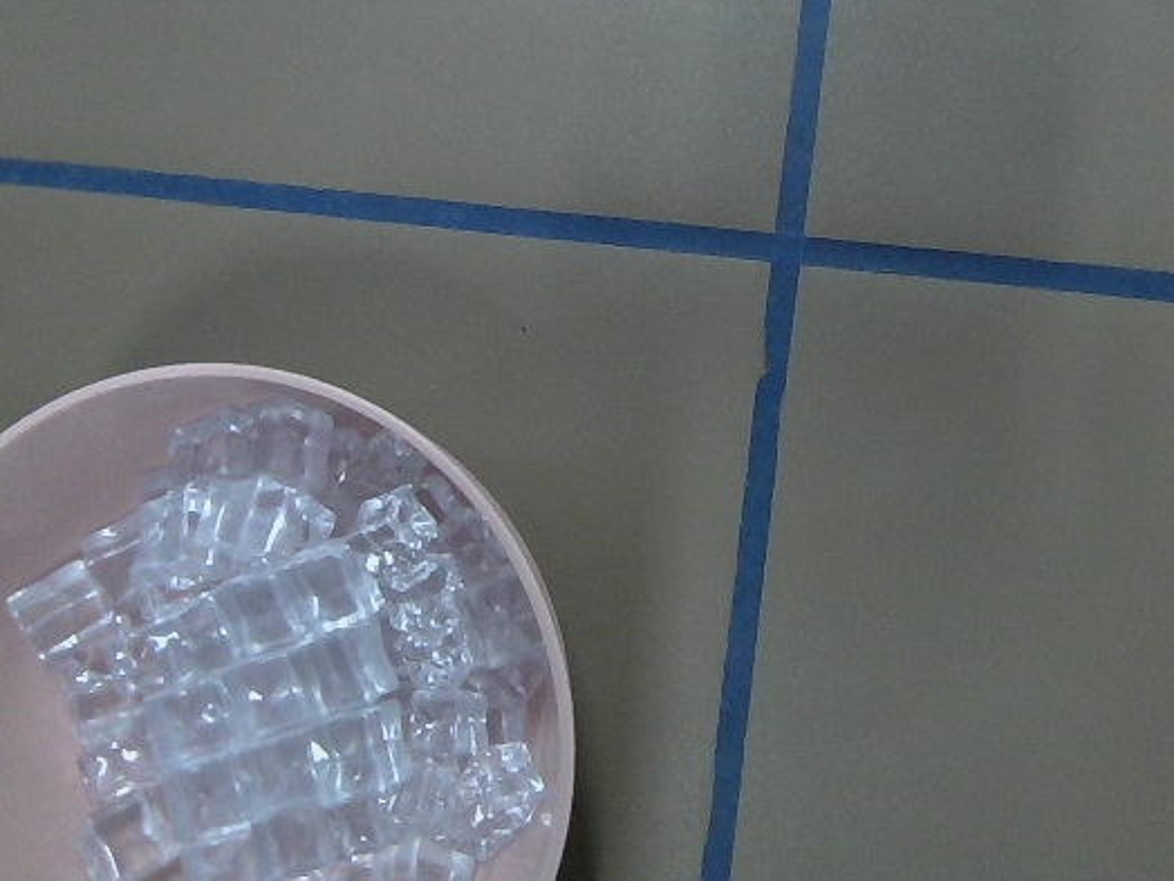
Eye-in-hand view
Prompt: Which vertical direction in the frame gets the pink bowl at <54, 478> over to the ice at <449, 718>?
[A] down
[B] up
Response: [A]

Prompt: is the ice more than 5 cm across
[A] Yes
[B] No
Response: [B]

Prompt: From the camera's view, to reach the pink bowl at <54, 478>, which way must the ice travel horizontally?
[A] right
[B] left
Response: [B]

